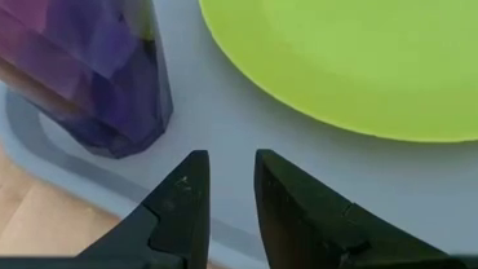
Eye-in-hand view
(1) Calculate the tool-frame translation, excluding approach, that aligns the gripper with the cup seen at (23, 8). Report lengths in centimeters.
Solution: left 6.1cm, then up 3.9cm
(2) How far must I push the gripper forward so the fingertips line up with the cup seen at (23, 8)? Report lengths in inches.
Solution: 1.2in
